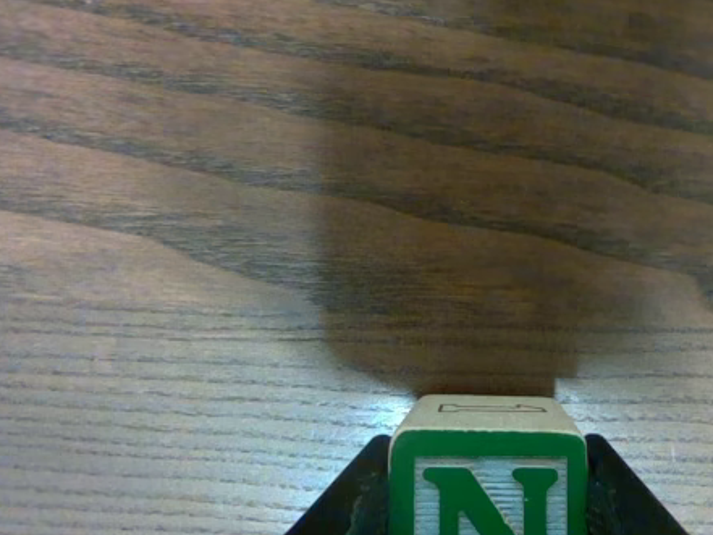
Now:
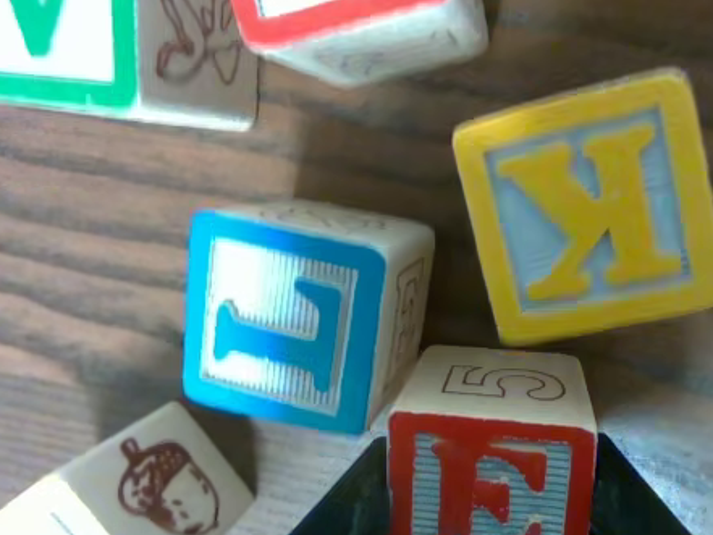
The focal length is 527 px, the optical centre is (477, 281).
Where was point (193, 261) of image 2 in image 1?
out of view
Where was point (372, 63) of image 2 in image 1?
out of view
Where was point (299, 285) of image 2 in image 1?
out of view
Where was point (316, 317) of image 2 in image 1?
out of view
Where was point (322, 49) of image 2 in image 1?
out of view
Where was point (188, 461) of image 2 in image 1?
out of view
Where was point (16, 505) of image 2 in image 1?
out of view
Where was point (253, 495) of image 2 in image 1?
out of view
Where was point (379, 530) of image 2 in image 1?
on the gripper
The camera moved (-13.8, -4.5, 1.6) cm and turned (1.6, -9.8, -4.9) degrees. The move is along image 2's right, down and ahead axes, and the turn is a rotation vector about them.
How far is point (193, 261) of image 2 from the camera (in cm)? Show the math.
In image 1: out of view, so can't triangulate
Estimated depth ≈ 7.8 cm
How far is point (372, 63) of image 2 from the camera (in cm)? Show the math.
In image 1: out of view, so can't triangulate
Estimated depth ≈ 8.5 cm
